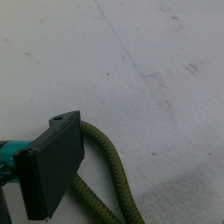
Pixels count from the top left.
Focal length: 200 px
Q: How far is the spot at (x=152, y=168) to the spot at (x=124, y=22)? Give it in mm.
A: ~113 mm
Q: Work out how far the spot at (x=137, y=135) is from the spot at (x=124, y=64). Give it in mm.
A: 52 mm or so.
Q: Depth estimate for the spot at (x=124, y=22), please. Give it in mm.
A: Roughly 159 mm.
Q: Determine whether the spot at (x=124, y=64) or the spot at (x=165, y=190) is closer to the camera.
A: Should be the spot at (x=165, y=190).
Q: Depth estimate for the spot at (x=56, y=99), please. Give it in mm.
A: It's roughly 121 mm from the lens.
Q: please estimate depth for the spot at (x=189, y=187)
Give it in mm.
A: Roughly 106 mm from the viewpoint.
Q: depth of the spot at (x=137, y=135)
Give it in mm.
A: Depth: 117 mm.
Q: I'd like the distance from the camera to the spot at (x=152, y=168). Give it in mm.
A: Estimated at 109 mm.
